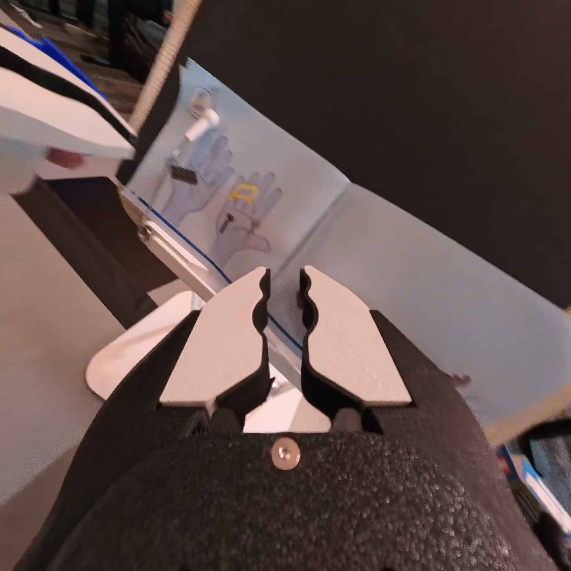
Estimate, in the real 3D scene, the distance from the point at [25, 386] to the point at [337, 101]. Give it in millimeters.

345 mm

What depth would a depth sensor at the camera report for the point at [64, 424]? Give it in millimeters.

216 mm

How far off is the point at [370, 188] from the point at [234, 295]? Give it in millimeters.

100 mm

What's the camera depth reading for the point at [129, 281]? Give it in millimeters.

328 mm

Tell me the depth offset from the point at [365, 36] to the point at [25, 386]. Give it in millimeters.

90 mm

